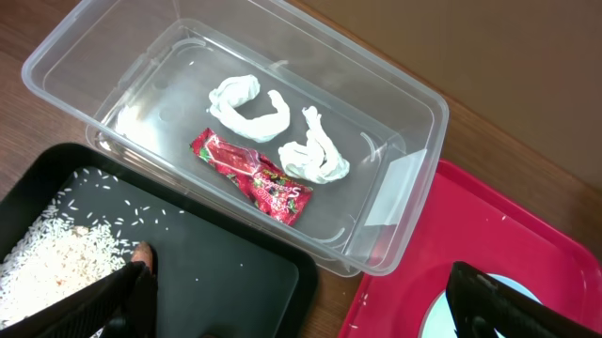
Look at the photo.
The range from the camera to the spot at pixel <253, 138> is 328 mm.
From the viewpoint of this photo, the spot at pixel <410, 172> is 290 mm away.
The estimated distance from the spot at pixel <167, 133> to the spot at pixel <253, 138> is 92 mm.
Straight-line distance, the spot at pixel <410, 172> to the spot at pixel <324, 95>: 147 mm.
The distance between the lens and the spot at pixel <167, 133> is 327 mm.
